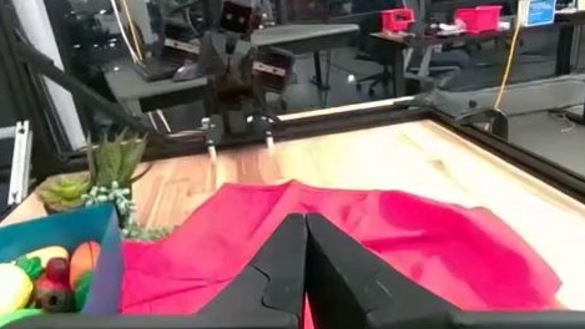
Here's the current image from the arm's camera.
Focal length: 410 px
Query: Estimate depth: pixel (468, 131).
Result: 66.9 centimetres
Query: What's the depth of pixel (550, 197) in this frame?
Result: 47.6 centimetres
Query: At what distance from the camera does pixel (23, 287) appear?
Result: 33.1 centimetres
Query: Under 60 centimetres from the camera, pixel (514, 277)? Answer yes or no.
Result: yes
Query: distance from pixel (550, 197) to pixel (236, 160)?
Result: 45.2 centimetres
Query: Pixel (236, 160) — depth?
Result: 69.7 centimetres
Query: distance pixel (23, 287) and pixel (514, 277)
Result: 40.7 centimetres
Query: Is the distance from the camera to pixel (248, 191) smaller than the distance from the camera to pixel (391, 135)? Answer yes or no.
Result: yes
